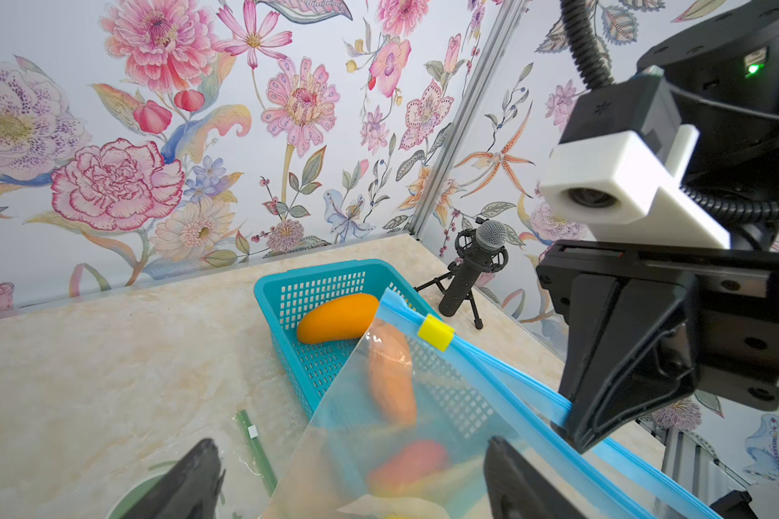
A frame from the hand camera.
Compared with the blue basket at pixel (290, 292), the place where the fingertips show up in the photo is lower.
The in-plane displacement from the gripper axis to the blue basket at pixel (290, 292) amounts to 96mm to the left and 151mm down.
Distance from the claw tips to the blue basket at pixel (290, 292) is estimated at 402mm.
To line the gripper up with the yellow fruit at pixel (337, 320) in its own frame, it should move 25mm to the left and 191mm down.
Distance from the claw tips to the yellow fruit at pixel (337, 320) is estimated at 398mm.
